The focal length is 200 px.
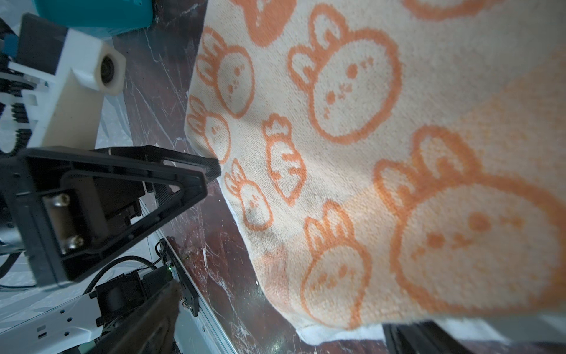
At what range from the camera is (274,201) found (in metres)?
0.159

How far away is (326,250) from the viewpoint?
0.127 meters

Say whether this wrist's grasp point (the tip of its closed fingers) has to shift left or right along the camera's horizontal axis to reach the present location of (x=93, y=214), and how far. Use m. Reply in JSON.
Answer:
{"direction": "left", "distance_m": 0.097}

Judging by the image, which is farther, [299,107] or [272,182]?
[272,182]

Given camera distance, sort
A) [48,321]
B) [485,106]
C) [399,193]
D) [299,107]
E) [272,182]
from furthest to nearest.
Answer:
[48,321]
[272,182]
[299,107]
[399,193]
[485,106]

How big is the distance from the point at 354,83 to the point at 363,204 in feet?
0.186

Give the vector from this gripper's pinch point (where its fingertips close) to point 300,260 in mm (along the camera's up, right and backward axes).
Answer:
(-6, 19, -52)

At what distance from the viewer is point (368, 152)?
0.097 metres

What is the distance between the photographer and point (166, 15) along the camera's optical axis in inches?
9.08

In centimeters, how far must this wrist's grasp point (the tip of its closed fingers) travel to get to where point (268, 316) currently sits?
15.8

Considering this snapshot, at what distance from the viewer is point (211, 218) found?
10.71 inches

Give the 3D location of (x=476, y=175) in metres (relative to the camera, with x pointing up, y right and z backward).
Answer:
(0.001, 0.071, -0.070)

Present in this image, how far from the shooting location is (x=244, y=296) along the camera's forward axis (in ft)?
0.830

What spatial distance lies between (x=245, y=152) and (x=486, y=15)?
0.479 ft

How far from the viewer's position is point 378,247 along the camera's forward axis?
0.099m

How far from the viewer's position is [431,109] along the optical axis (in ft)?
0.252

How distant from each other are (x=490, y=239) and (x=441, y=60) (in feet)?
0.206

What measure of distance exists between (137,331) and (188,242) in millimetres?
333

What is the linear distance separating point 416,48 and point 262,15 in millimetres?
93

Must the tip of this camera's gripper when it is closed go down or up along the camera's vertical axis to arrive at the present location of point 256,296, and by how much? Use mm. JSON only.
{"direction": "down", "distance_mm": 78}

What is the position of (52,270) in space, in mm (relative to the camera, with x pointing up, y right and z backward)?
(-42, -108, -96)

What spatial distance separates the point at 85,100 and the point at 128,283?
387mm

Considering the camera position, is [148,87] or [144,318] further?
[148,87]

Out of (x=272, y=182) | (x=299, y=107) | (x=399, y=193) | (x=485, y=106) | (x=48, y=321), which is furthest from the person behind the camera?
(x=48, y=321)

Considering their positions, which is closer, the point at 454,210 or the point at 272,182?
the point at 454,210

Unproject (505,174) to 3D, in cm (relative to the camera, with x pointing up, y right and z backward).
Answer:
(0.1, 7.6, -6.6)

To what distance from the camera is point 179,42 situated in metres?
0.224
